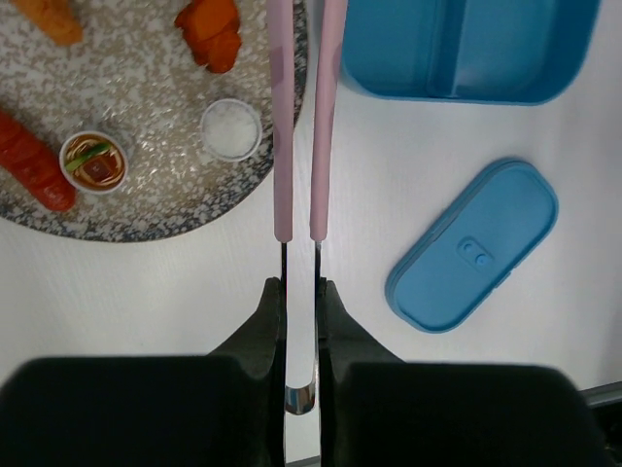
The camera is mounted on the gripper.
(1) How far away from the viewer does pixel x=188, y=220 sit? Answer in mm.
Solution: 292 mm
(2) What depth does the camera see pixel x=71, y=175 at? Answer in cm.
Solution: 25.5 cm
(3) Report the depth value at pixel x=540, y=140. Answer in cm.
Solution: 34.0 cm
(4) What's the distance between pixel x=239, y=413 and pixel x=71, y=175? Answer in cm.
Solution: 26.3 cm
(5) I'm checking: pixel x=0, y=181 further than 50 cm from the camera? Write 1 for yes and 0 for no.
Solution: 0
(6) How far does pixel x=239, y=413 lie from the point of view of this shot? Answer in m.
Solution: 0.053 m
